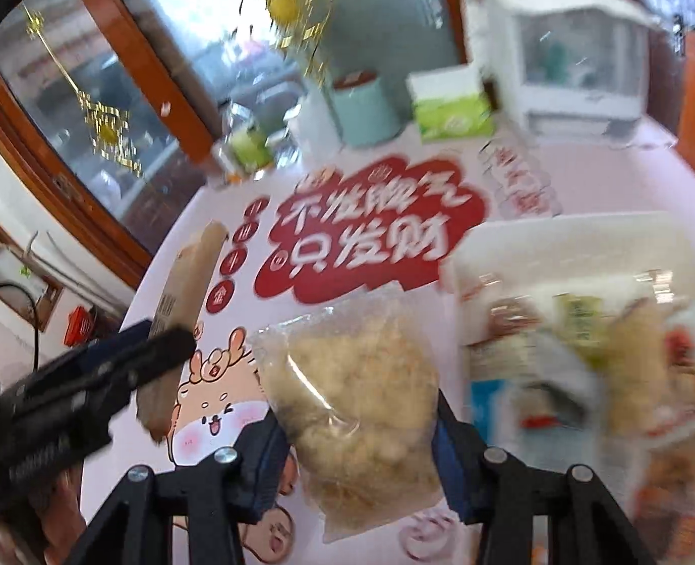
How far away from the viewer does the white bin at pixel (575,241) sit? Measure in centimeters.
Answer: 21.6 cm.
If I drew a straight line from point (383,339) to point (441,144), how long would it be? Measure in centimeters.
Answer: 48.0 cm.
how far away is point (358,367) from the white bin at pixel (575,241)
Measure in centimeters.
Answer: 23.6 cm.
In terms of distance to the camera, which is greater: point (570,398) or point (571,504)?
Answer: Point (570,398).
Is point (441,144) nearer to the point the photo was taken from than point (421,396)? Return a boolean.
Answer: False
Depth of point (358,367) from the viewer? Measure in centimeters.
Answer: 10.4 cm.
